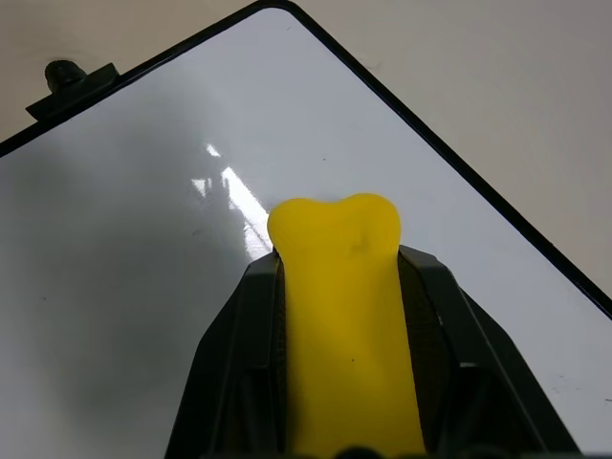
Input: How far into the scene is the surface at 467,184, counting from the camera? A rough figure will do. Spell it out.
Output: one hundred fifteen millimetres
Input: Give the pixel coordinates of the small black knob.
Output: 63,76
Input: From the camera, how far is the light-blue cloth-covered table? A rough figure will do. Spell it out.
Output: not in view
